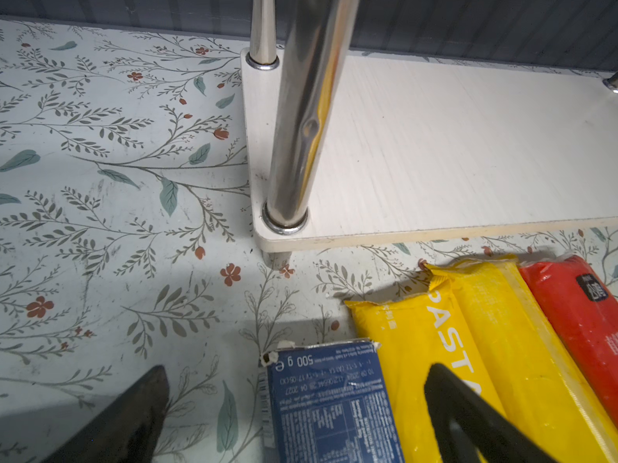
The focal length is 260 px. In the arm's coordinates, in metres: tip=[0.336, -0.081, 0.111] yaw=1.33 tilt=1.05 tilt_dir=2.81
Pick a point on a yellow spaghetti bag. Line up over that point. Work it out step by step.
Yellow spaghetti bag: pixel (550, 402)
Spot straight below the gripper: (279, 388)
Error right in the image ≈ 0.182 m
Error up in the image ≈ -0.007 m
Image right, in the arm's axes = (cos(yaw), sin(yaw)) = (cos(1.33), sin(1.33)) = (0.238, 0.971)
Image up, in the arm's axes = (-sin(yaw), cos(yaw)) = (-0.971, 0.238)
Move = error right × image right + error up × image up = 0.182 × (0.238, 0.971) + (-0.007) × (-0.971, 0.238) = (0.050, 0.175) m
Target = tip + move = (0.336, -0.081) + (0.050, 0.175) = (0.386, 0.094) m
Distance to move = √(0.050² + 0.175²) = 0.182 m
Lined up before moving (within 0.02 m)? 0.182 ≥ 0.02, so no
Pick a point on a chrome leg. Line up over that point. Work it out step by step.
Chrome leg: pixel (318, 39)
Spot straight below the gripper: (279, 388)
Error right in the image ≈ -0.003 m
Error up in the image ≈ 0.078 m
Image right, in the arm's axes = (cos(yaw), sin(yaw)) = (cos(1.33), sin(1.33)) = (0.238, 0.971)
Image up, in the arm's axes = (-sin(yaw), cos(yaw)) = (-0.971, 0.238)
Move = error right × image right + error up × image up = -0.003 × (0.238, 0.971) + 0.078 × (-0.971, 0.238) = (-0.076, 0.016) m
Target = tip + move = (0.336, -0.081) + (-0.076, 0.016) = (0.260, -0.065) m
Distance to move = √((-0.076)² + 0.016²) = 0.078 m
Lined up before moving (within 0.02 m)? 0.078 ≥ 0.02, so no
